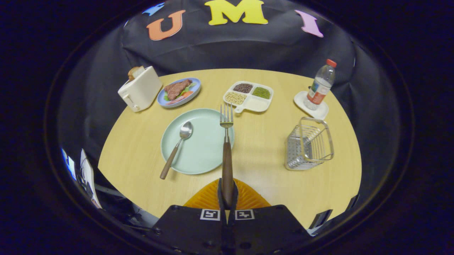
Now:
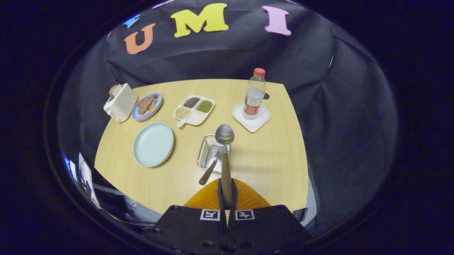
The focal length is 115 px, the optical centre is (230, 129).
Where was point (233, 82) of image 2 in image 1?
[278, 74]
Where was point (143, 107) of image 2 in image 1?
[173, 91]
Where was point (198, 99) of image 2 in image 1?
[251, 85]
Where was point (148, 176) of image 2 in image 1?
[189, 185]
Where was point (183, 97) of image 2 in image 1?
[231, 83]
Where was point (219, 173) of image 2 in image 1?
[302, 167]
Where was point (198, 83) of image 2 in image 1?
[239, 71]
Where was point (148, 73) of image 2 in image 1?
[173, 61]
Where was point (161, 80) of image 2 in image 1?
[190, 69]
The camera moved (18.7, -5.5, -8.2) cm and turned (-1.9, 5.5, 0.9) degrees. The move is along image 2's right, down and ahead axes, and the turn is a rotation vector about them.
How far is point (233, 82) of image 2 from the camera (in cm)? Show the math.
In image 1: (278, 74)
Lens distortion: too large to triangulate
Depth ≈ 59.9 cm
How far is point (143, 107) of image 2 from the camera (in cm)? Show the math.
In image 1: (173, 91)
Lens distortion: too large to triangulate
Depth ≈ 47.2 cm
